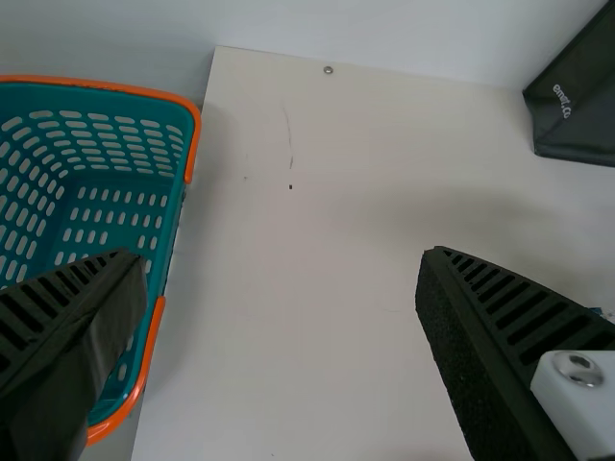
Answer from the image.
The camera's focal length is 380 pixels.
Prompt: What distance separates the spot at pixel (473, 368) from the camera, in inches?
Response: 3.0 in

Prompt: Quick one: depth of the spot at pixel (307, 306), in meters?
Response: 0.421 m

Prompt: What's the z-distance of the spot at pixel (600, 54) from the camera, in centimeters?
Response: 48.1 cm

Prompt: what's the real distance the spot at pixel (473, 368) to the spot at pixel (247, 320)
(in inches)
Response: 13.8 in

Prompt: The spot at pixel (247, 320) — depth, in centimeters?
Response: 40.5 cm

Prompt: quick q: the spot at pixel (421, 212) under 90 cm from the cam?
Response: yes

